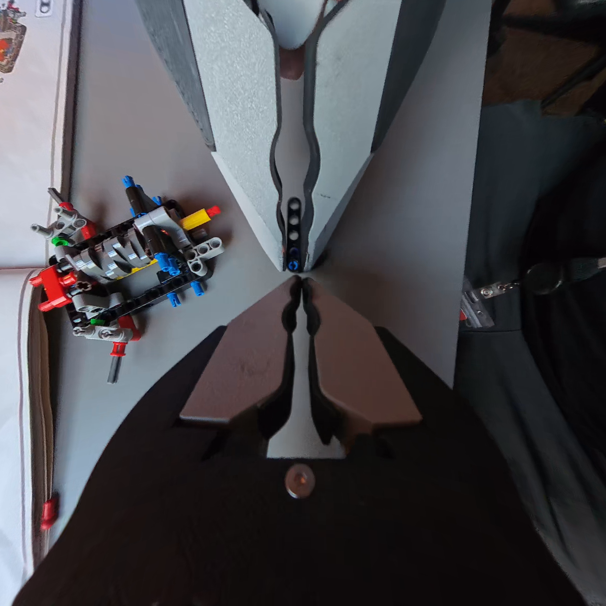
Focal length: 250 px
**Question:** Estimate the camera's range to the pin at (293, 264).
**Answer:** 148 millimetres

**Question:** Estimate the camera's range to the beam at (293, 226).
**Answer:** 154 millimetres

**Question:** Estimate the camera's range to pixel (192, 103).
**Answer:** 86 millimetres

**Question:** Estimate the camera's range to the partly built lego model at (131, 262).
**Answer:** 143 millimetres

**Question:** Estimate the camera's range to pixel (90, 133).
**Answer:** 181 millimetres

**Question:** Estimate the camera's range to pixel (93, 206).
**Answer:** 174 millimetres

